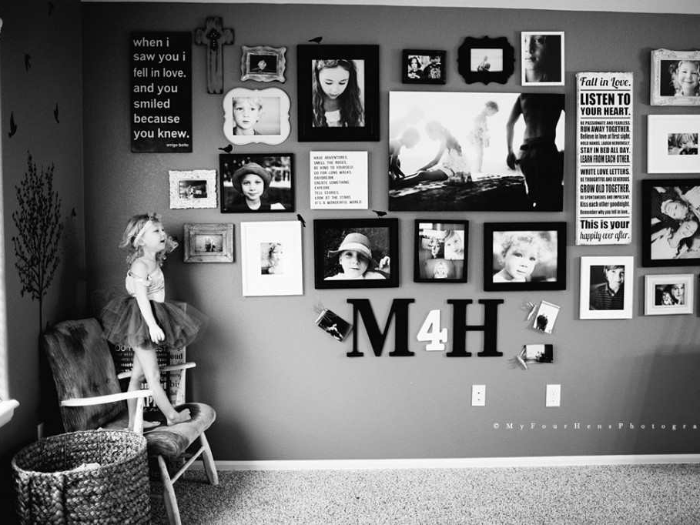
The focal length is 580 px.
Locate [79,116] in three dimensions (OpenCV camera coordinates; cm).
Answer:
(-132, -72, 290)

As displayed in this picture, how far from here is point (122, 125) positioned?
2937mm

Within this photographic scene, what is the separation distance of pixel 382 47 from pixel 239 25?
71cm

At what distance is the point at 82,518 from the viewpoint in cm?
205

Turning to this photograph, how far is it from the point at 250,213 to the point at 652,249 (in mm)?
2071

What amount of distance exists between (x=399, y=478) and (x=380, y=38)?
7.23 feet

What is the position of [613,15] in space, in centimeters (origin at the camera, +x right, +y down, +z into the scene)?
(134, -126, 292)

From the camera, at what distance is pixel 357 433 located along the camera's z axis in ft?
9.95

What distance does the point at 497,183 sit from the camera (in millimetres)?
2936

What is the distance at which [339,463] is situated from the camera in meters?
3.03

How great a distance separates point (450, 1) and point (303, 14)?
0.73 meters

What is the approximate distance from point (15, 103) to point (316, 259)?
1.44 meters

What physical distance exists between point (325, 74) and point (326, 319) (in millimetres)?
1232

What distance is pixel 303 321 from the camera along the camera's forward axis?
2993 millimetres

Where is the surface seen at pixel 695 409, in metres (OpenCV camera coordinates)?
(1.84, 0.78, 3.05)

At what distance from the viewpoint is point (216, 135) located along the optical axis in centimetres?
293

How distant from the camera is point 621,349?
302 centimetres

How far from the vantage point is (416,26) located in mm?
2911
